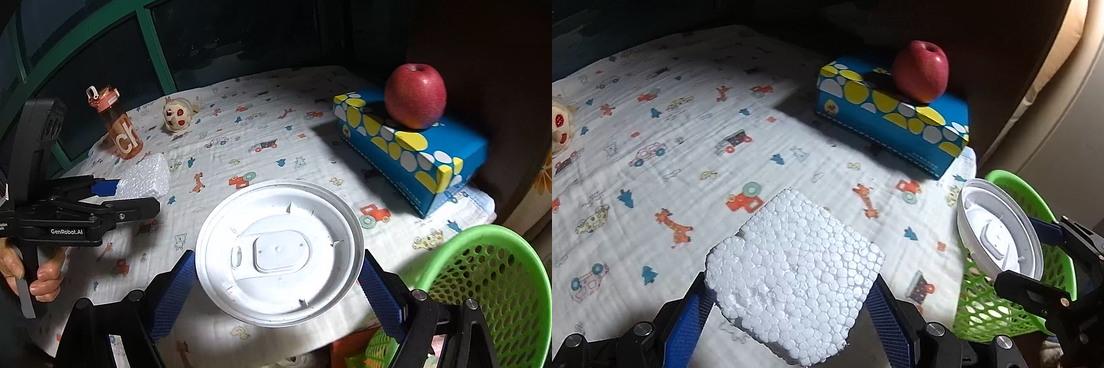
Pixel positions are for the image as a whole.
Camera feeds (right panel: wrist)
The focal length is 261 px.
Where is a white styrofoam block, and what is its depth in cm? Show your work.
Pixel: (794, 281)
Edge pixels: (733, 235), (856, 320)
Apparent size = sqrt((856 - 733)^2 + (320 - 235)^2) = 150 px
Real size ≈ 5.9 cm
Depth = focal length * real size / apparent size = 261 * 5.9 / 150 = 10.3 cm
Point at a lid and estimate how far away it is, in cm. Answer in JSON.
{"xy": [999, 232], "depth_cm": 14.7}
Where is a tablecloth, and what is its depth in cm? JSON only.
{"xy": [661, 173], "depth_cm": 28.0}
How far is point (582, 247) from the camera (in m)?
0.207
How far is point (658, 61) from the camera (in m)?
0.449
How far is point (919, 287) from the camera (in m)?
0.238
